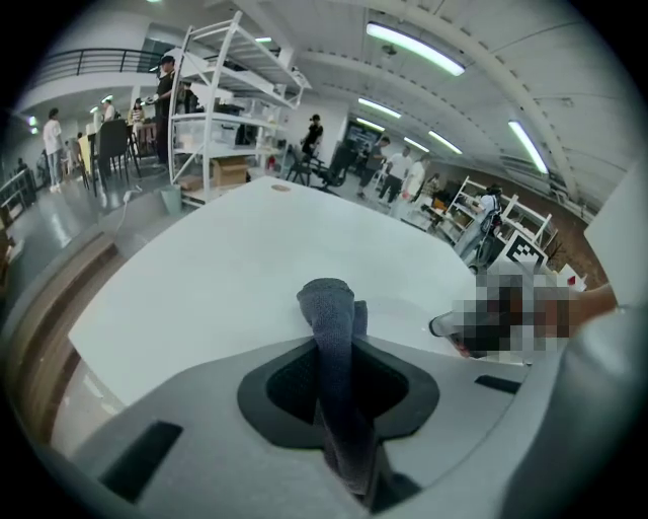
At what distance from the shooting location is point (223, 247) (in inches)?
7.70

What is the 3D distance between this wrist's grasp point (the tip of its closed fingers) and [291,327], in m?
0.066

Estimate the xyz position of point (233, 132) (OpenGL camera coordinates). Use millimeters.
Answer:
(-1031, 1365, -1207)

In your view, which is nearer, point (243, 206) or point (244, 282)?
point (244, 282)

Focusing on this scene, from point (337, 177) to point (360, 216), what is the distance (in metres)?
2.568

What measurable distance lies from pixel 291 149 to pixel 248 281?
11.835 feet

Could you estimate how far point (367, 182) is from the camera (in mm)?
3921

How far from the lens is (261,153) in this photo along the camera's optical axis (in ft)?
6.266

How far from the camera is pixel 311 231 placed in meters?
0.295

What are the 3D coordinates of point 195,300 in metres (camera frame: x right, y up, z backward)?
(-0.144, -0.045, -0.132)

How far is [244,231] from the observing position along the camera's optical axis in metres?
0.235

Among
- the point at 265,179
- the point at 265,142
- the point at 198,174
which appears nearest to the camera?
the point at 265,179

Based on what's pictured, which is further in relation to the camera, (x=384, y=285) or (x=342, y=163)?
(x=342, y=163)

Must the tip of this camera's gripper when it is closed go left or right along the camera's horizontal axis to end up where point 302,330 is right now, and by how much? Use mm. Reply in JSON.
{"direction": "left", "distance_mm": 37}

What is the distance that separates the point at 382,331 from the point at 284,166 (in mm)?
3461

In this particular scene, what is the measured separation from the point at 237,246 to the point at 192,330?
0.425 feet

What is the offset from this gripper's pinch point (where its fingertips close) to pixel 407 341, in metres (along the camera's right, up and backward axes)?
(0.096, -0.056, -0.067)

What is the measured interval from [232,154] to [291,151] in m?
1.916

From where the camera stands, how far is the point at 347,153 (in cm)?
231.6

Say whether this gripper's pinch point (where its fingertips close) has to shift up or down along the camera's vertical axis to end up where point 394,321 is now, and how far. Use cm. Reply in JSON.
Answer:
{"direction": "down", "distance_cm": 3.4}

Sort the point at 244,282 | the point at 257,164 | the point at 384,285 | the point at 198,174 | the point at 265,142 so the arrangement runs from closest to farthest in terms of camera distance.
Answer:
the point at 244,282 → the point at 384,285 → the point at 198,174 → the point at 265,142 → the point at 257,164

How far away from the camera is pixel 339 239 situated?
30.5cm

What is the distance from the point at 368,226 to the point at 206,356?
0.408 metres

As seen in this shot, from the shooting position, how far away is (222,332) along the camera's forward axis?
0.401 ft

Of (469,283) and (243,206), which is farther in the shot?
(469,283)

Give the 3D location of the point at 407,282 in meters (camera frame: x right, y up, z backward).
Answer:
(0.149, -0.044, -0.272)

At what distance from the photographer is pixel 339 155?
231.6 cm
